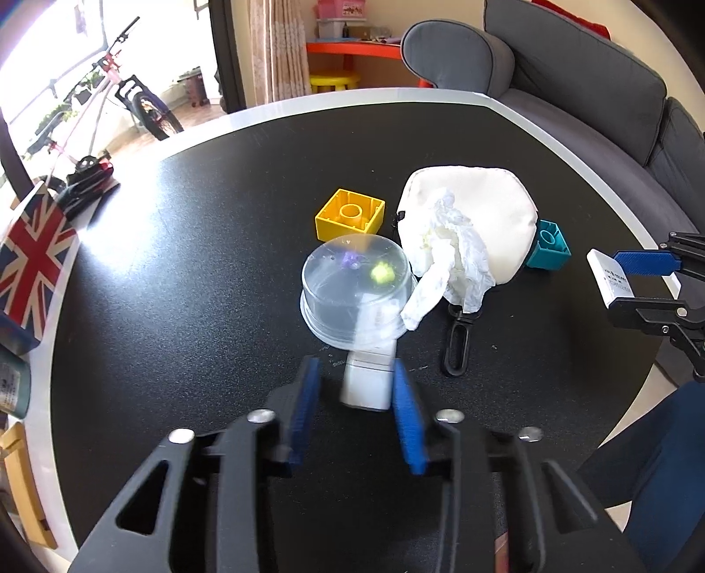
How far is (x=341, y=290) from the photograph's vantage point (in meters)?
0.115

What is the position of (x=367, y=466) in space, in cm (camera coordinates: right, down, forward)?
(0.5, 7.4, 10.3)

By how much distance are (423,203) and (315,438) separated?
0.441ft

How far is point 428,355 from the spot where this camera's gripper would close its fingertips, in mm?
37

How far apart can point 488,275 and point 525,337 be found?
0.055 meters

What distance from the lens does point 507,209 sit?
129mm

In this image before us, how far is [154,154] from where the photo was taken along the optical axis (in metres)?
0.270

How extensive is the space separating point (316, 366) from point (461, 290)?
7.3 cm

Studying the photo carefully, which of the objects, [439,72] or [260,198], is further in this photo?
[439,72]

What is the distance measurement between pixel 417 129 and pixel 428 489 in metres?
0.333

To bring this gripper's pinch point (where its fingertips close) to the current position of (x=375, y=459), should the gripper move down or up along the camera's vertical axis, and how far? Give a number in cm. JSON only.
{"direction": "down", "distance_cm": 3.6}

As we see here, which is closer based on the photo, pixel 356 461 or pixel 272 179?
pixel 356 461

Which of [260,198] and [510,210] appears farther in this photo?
[260,198]

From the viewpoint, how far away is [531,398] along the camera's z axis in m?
0.117

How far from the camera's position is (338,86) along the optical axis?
97.7 centimetres

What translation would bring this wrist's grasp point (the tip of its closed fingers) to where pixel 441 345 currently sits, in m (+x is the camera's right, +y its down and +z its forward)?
(0.044, -0.011, 0.003)

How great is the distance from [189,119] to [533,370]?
2336mm

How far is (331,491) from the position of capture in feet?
0.318

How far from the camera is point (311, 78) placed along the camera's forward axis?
93.9 cm

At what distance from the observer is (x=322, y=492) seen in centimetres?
9.7

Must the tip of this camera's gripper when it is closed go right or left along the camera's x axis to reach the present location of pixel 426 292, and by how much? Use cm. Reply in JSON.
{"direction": "right", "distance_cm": 2.9}

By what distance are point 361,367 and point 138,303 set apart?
159mm

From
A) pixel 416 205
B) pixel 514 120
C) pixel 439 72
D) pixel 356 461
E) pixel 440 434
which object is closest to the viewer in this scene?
pixel 440 434

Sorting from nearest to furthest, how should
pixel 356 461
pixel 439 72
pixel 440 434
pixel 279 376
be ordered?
1. pixel 440 434
2. pixel 356 461
3. pixel 279 376
4. pixel 439 72

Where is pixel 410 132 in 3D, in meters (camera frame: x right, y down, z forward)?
(0.061, -0.189, 0.261)

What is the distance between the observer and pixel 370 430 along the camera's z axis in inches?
4.42

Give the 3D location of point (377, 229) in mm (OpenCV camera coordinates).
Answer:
(13, -42, 159)
